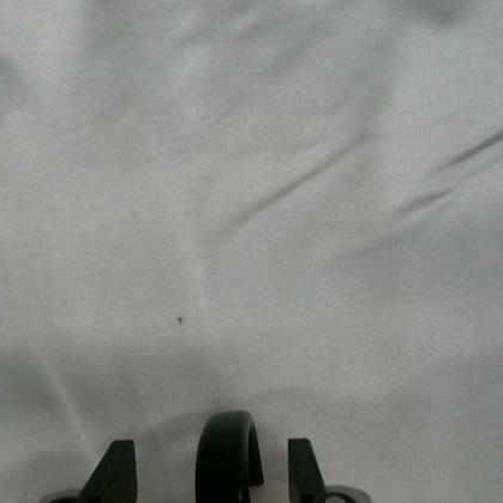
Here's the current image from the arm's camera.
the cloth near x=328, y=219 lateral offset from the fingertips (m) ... right 0.05
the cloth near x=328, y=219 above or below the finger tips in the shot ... above
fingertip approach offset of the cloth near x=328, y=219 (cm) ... 5
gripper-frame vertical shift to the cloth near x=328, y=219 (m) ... up 0.09
